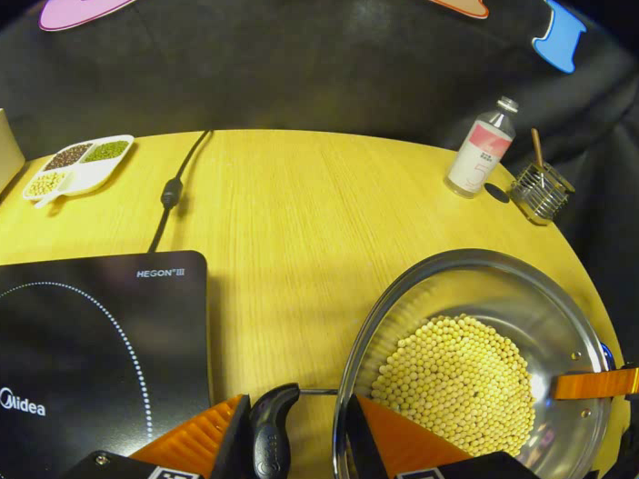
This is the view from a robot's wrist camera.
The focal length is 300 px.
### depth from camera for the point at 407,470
0.064 m.

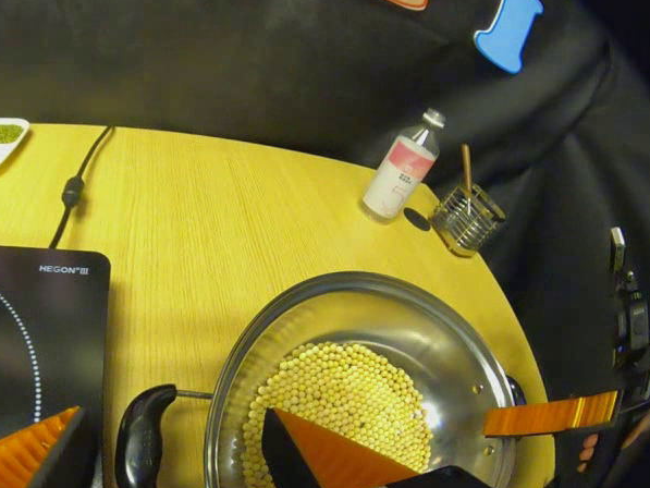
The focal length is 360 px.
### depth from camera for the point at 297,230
0.392 m.

